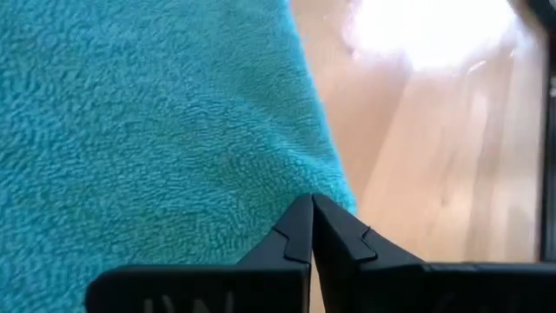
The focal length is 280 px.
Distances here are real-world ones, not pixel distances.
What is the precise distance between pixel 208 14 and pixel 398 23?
0.153 m

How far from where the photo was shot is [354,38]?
0.184m

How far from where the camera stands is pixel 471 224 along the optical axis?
0.204 m

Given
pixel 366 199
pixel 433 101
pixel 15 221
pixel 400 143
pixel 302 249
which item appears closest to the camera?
pixel 302 249

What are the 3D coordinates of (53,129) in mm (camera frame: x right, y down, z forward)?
(-78, -10, 95)

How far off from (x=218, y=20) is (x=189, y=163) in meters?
0.072

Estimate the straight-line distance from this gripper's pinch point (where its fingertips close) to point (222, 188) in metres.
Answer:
0.035

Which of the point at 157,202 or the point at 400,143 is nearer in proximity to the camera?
the point at 157,202

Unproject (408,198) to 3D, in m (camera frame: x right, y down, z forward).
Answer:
(0.081, 0.025, 0.177)

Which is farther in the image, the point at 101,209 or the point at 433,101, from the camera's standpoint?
the point at 433,101

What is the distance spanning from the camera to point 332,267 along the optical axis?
7.2 cm

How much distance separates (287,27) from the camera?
0.150 meters

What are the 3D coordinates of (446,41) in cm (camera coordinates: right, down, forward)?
(14.5, -10.3, 24.4)

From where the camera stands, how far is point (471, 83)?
0.821 feet

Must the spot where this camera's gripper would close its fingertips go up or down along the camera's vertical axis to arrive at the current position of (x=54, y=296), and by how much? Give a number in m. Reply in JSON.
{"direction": "down", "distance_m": 0.023}

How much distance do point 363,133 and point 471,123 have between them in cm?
13.0

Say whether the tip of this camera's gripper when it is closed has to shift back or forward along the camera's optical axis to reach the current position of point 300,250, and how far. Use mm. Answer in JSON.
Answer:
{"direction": "back", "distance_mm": 46}

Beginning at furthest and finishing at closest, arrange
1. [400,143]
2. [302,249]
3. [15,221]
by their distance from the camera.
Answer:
[400,143] → [15,221] → [302,249]

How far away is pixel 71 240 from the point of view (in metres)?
0.091

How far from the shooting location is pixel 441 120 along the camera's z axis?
21.4 cm

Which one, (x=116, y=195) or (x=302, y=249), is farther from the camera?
(x=116, y=195)

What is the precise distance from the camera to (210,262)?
10.7 centimetres

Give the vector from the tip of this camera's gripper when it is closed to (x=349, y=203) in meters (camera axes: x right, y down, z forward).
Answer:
(0.023, 0.003, 0.027)

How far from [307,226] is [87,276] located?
74 millimetres

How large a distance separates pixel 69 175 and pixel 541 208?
0.368 m

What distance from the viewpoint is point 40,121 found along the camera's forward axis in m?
0.094
